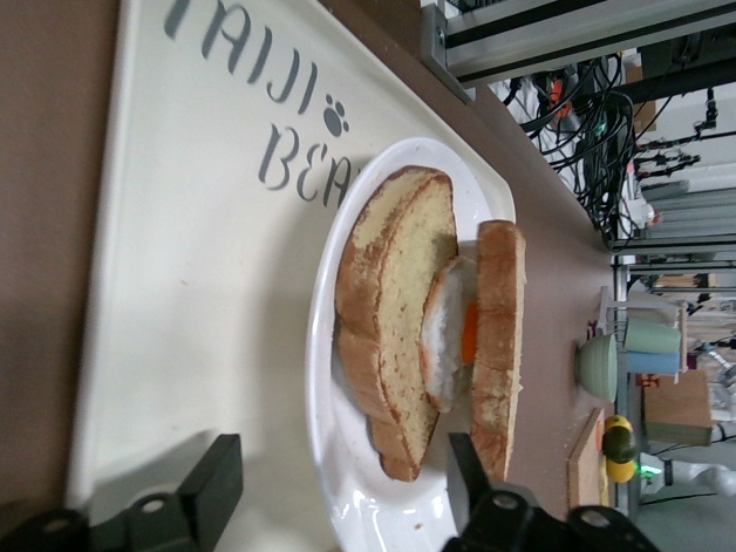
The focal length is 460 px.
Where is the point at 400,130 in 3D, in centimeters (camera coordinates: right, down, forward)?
(2.0, -9.0, 28.0)

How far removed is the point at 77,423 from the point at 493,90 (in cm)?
43.7

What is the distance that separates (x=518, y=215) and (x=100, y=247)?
1.474 feet

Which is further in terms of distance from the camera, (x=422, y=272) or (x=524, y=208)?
(x=524, y=208)

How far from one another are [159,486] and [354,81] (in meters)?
0.204

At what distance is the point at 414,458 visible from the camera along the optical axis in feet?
0.695

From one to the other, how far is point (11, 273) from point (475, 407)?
0.187m

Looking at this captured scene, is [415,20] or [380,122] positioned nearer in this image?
[380,122]

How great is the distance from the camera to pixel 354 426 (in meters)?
0.208

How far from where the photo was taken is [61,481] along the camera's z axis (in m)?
0.124

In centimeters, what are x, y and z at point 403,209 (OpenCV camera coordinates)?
(1.5, -2.8, 19.3)

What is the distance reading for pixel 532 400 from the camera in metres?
0.538

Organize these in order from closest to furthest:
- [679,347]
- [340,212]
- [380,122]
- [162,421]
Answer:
[162,421] → [340,212] → [380,122] → [679,347]

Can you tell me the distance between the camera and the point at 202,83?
16.2 cm

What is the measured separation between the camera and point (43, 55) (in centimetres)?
12.4

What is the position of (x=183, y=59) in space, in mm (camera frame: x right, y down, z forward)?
(-63, -75, 156)

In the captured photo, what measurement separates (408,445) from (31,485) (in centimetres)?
14.0

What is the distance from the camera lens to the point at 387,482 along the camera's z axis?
0.219m

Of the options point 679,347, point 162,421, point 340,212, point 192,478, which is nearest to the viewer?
point 192,478

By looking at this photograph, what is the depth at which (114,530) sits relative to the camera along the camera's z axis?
0.107 meters

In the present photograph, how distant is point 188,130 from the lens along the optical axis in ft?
0.518

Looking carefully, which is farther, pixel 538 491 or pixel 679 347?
pixel 679 347

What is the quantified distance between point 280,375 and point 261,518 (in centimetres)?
5.6
